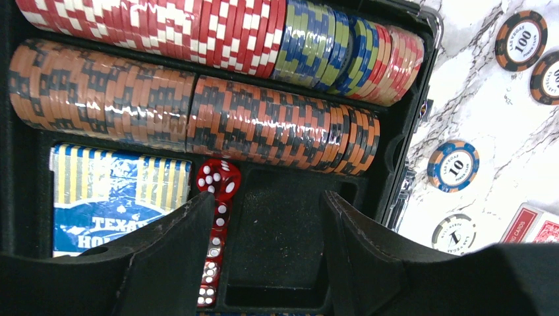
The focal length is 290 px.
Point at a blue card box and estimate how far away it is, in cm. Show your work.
Location: (112, 197)
Endpoints: (54, 200), (187, 193)
Apparent size = √((187 - 54)² + (200 - 193)²) = 133 px
Actual size ≈ 6.5 cm
Distance from the camera = focal length · actual size / apparent size = 290 · 6.5 / 133 = 14.2 cm
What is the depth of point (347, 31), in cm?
13.1
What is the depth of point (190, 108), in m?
0.128
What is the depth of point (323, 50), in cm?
13.0
